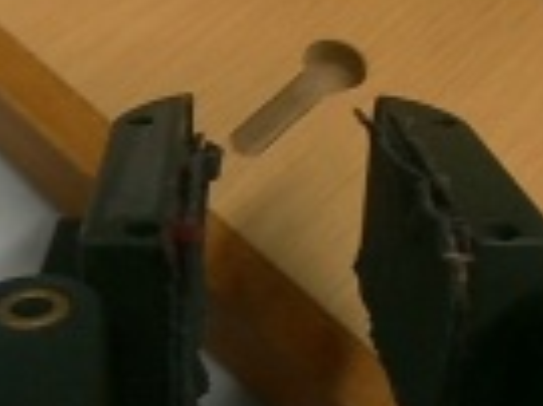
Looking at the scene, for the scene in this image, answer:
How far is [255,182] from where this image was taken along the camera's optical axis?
12.3 centimetres

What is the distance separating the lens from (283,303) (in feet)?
0.369

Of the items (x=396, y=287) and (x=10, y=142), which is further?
(x=10, y=142)

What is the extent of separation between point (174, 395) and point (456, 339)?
0.99 inches

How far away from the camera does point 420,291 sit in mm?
78

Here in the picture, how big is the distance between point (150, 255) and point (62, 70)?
0.062 metres

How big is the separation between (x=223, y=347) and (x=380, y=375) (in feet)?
0.079

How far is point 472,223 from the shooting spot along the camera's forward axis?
0.072 m

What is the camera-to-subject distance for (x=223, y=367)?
0.431ft

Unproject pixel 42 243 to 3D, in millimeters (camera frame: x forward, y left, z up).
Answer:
(137, 37, -6)

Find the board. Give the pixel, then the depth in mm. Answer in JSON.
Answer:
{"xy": [416, 6], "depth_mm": 145}

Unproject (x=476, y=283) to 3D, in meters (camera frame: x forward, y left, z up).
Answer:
(0.070, -0.016, -0.006)

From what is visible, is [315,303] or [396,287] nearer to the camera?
[396,287]

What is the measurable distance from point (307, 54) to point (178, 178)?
5.9 centimetres

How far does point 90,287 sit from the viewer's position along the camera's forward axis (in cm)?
7.3

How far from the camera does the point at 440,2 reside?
14.7 cm

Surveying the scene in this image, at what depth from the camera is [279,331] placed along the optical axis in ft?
0.368
